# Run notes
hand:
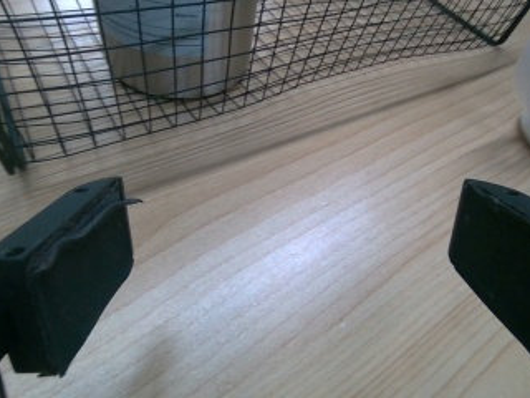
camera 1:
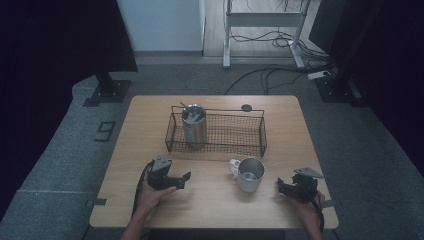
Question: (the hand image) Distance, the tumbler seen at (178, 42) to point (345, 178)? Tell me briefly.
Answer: Around 10.7 cm.

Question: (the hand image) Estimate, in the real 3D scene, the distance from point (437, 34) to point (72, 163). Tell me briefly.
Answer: ~29.8 cm

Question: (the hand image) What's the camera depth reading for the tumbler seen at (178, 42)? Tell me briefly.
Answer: I'd estimate 17.1 cm.

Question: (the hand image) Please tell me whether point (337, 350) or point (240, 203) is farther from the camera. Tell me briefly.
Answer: Point (240, 203), I'd say.

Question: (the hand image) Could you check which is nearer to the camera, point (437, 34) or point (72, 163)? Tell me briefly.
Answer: It looks like point (72, 163) is nearer.

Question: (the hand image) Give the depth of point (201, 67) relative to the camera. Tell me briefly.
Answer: Maybe 18.4 cm.

